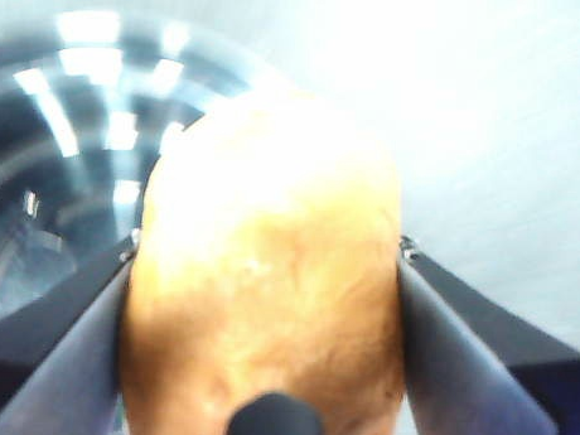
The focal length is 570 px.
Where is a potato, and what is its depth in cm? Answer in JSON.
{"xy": [261, 267], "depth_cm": 9.2}
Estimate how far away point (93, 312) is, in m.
0.102
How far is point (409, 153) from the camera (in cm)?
40.4
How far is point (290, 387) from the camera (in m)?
0.092
